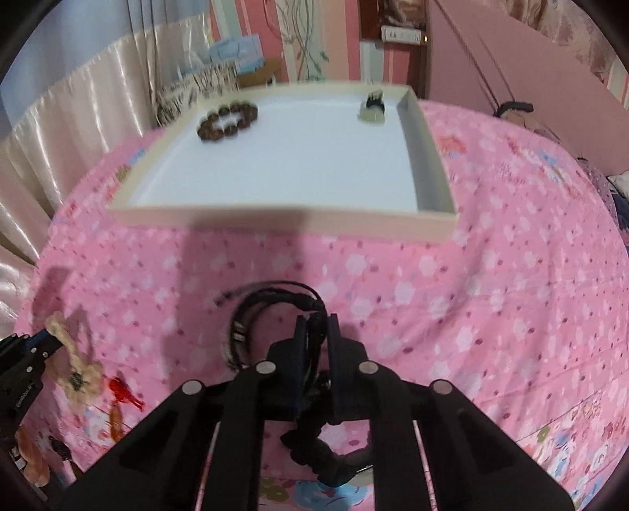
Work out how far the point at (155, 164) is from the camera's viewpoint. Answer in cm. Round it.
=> About 25 cm.
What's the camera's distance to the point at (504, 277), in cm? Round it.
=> 14 cm or so.
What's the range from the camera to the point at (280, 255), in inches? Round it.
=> Around 7 in.
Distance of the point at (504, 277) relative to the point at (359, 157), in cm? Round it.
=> Around 17 cm, point to point.
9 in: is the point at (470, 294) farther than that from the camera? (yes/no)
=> No
